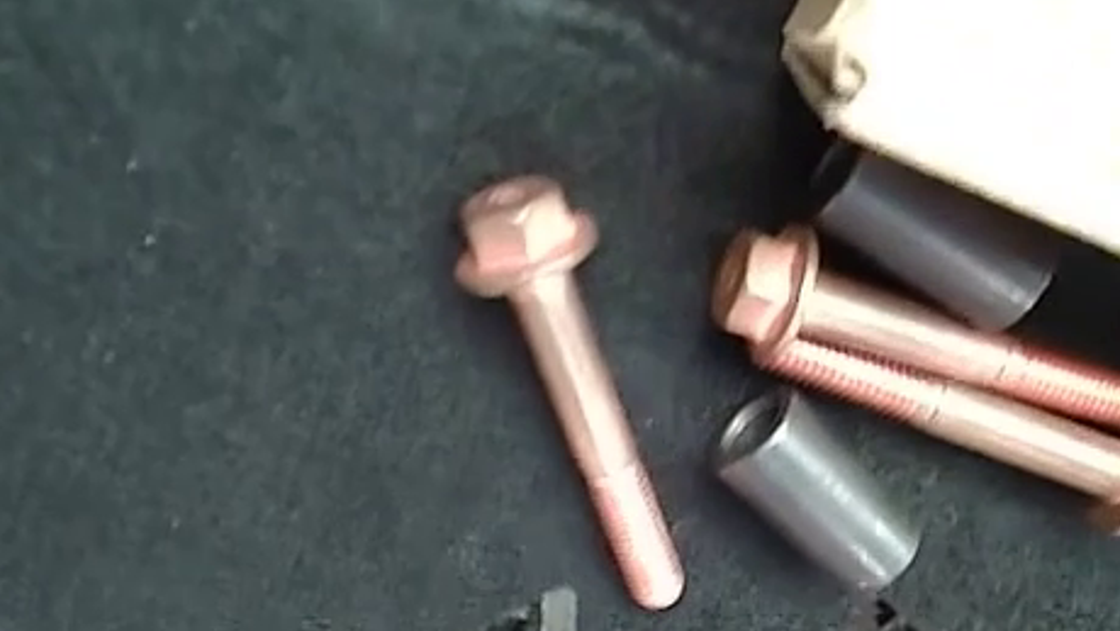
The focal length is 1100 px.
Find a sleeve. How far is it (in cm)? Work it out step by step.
Location: (819, 486)
Edge pixels: (736, 412), (900, 576)
Apparent size = sqrt((900 - 736)^2 + (576 - 412)^2) = 232 px
Actual size ≈ 3.7 cm
Distance = focal length * actual size / apparent size = 1100 * 3.7 / 232 = 17.5 cm
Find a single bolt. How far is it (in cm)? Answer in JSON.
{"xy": [573, 388], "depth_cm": 16.2}
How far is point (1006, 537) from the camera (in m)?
0.181
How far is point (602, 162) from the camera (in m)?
0.152
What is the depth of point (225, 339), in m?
0.163
